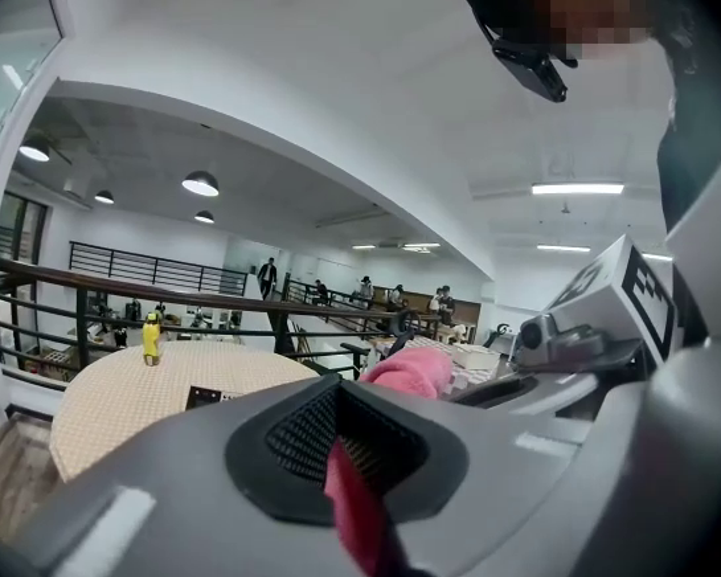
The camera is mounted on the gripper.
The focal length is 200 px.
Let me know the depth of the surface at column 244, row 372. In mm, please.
777
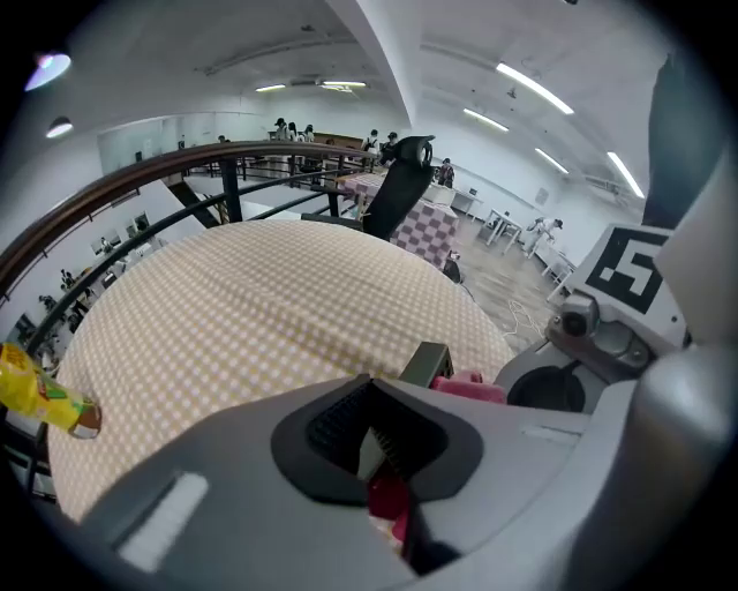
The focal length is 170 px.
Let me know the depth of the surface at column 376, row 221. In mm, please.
958
